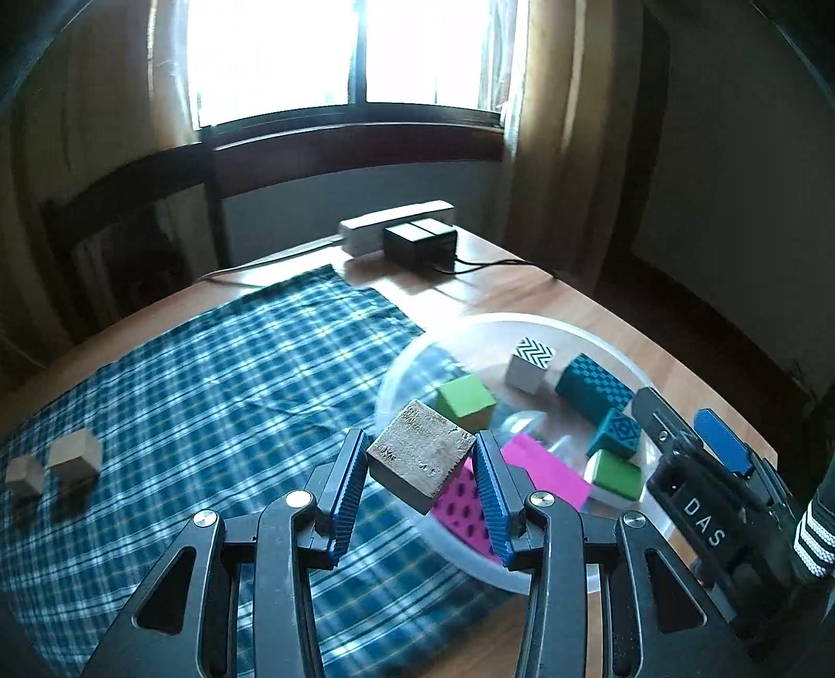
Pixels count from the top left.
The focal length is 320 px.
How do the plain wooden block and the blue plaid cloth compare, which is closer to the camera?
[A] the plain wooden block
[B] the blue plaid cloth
A
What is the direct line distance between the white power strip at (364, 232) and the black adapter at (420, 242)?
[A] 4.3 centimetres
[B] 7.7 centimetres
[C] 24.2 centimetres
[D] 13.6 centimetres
B
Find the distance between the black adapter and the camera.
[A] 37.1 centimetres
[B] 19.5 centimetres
A
